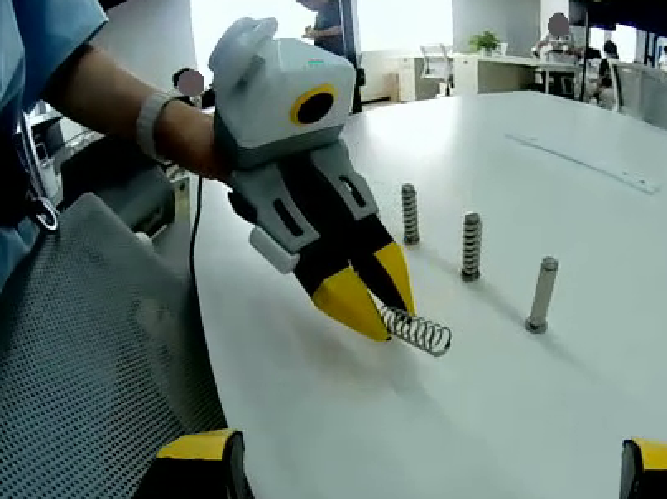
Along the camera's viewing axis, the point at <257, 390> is 22.7 centimeters out.
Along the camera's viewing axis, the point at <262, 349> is 26.0 centimeters out.
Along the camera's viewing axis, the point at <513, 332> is 22.0 centimeters out.
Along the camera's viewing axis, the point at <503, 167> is 46.5 centimeters out.
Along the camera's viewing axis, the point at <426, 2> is 377.1 centimeters out.
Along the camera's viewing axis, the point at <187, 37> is 358.8 centimeters out.
